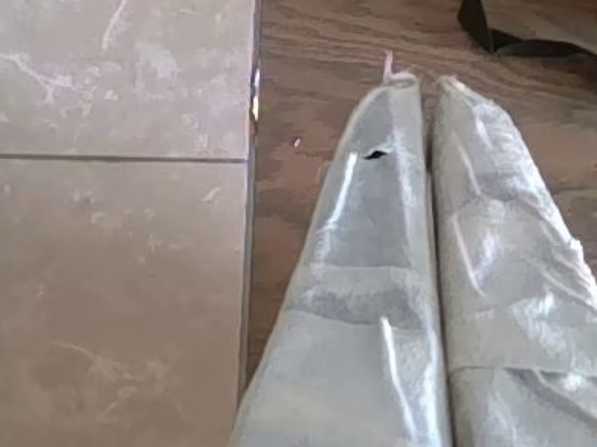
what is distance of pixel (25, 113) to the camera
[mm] about 673 mm
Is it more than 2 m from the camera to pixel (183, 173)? nope
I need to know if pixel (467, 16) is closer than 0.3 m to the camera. nope
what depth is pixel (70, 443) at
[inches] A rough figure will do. about 25 in
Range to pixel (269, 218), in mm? about 657 mm
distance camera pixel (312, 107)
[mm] about 666 mm
